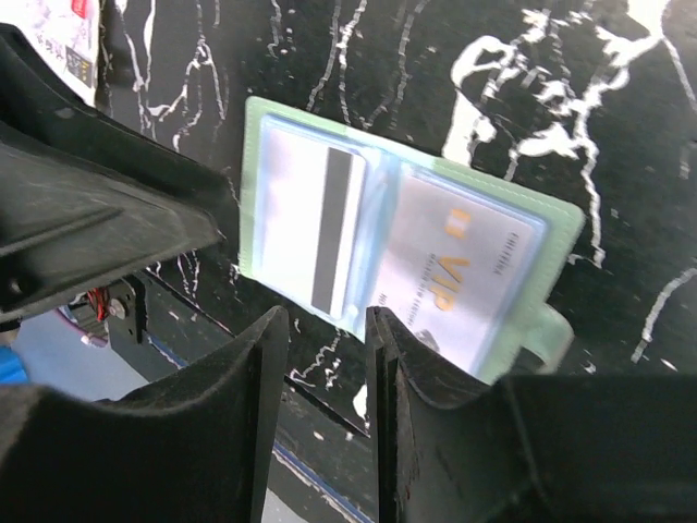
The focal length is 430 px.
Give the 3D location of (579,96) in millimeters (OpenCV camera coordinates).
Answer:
(75, -55, 139)

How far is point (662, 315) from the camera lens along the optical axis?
147 mm

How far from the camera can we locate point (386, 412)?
10.2 cm

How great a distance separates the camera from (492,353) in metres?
0.18

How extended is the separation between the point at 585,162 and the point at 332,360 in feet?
0.54

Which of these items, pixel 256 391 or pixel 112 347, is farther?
pixel 112 347

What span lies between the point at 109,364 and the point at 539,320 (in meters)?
0.45

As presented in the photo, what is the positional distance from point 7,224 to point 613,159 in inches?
8.24

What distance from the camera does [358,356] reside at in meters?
0.24

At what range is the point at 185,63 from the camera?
0.23m

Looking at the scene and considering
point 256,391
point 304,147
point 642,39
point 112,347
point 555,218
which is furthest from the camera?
point 112,347

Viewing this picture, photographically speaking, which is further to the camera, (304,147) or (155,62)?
(155,62)

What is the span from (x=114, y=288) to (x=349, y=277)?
0.26 meters

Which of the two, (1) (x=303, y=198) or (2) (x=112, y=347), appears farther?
(2) (x=112, y=347)

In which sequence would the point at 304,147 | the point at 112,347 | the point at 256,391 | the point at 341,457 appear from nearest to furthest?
1. the point at 256,391
2. the point at 304,147
3. the point at 341,457
4. the point at 112,347

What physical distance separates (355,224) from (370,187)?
0.065ft

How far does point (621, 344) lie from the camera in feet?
0.52

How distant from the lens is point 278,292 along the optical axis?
0.840ft

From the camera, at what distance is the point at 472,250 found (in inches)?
6.63

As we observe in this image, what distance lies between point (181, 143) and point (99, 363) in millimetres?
330

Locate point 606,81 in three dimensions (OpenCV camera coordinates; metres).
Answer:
(0.081, -0.058, 0.133)

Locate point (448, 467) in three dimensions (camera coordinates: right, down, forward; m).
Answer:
(0.012, 0.026, 0.054)

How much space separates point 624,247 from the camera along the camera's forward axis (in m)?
0.15
